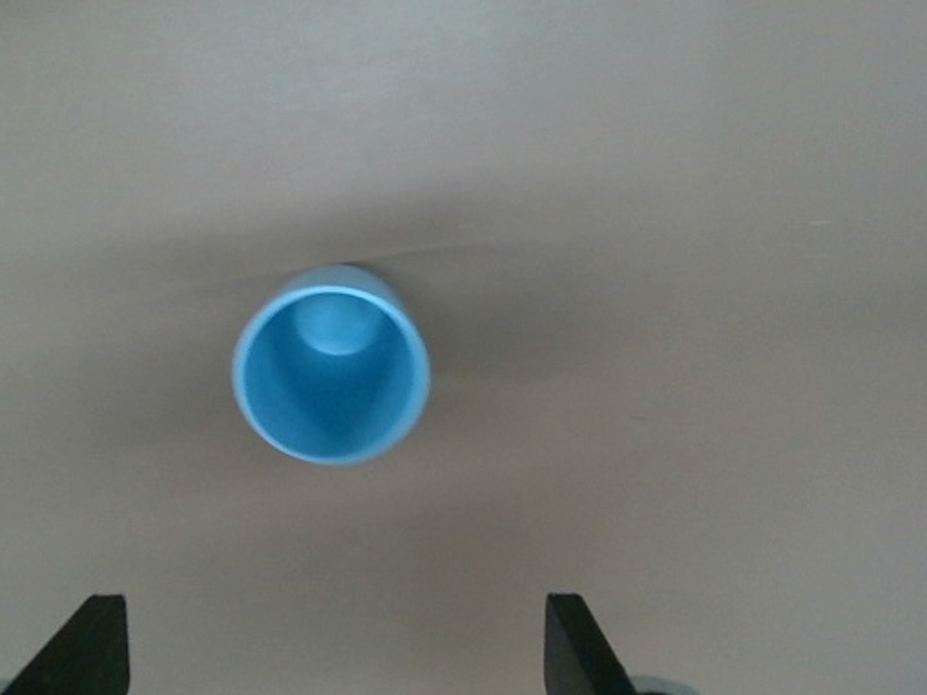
If I'm the end effector, what's the offset to the blue cup at pixel x=331, y=365 from my fingertips? [cm]
1.9 cm left, 2.9 cm up and 23.0 cm forward
